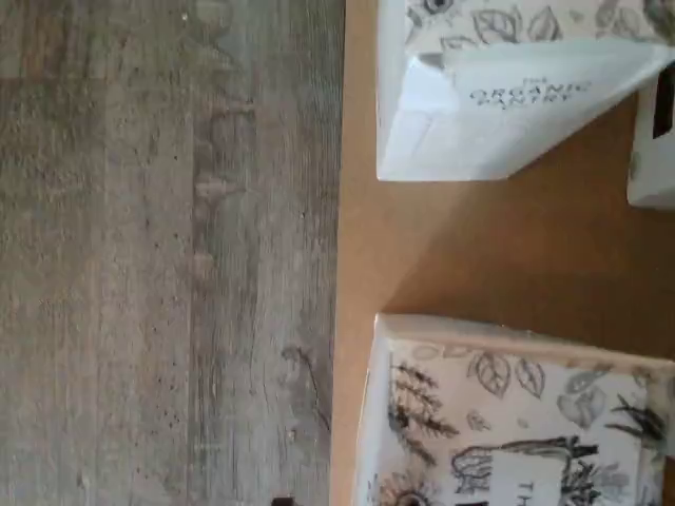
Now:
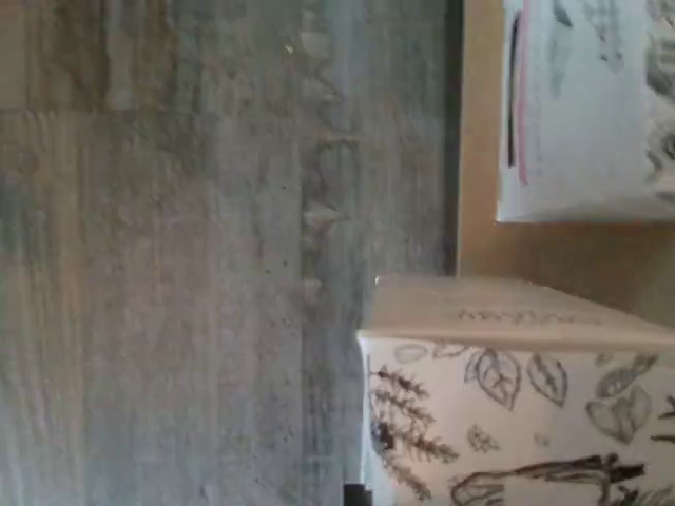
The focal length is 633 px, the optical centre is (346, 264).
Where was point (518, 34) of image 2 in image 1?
out of view
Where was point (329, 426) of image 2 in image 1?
[219, 411]
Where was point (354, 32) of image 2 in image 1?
[251, 1]
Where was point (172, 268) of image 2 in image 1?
[54, 240]
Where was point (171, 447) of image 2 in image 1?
[47, 433]
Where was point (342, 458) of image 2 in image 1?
[232, 446]
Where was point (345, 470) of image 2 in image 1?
[234, 459]
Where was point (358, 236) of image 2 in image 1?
[252, 209]
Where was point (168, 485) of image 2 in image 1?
[42, 474]
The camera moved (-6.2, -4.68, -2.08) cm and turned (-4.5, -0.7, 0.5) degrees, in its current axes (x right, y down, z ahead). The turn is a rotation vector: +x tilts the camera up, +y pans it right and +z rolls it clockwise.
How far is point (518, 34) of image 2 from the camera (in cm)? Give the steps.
In image 1: out of view, so can't triangulate
Estimated depth: about 29.6 cm
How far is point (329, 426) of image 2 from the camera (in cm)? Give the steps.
In image 1: (219, 411)
Lens distortion: small
Corrected for the turn = (219, 411) rotated by (4.5, 0.7, -0.5) degrees = (230, 360)
Disparity in x = 230 - 329 = -99 px
Pixels from centre = 230 - 346 = -116 px
Depth = (focal length * move right - pixels from centre * move ahead) / disparity = (633 * (-6.2) - (-116) * (-2.08)) / (-99) = (-3924.6 - 241.28) / (-99) = -4165.88 / (-99) = 42.1 cm
